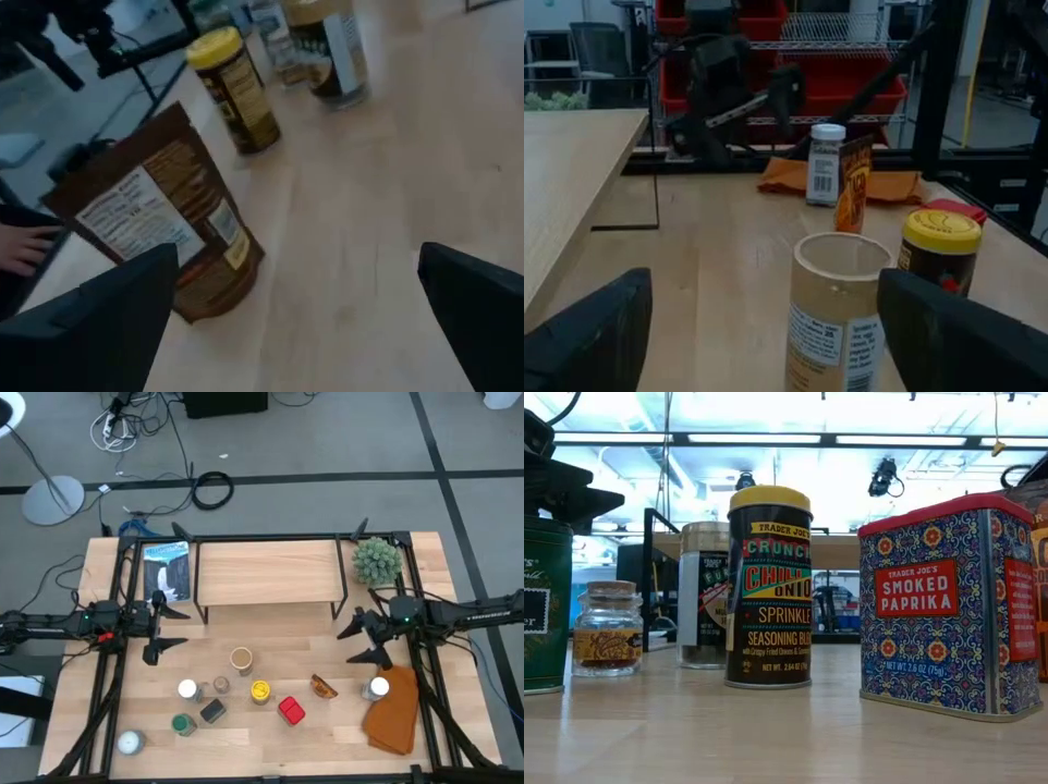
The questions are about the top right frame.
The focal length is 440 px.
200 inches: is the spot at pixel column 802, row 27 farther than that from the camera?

No.

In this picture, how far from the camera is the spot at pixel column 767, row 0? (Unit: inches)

81.2 inches from the camera.

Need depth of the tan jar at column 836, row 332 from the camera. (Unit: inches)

About 9.7 inches.

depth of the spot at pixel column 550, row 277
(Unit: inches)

I'd estimate 6.3 inches.

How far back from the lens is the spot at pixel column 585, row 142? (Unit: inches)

That's 13.6 inches.

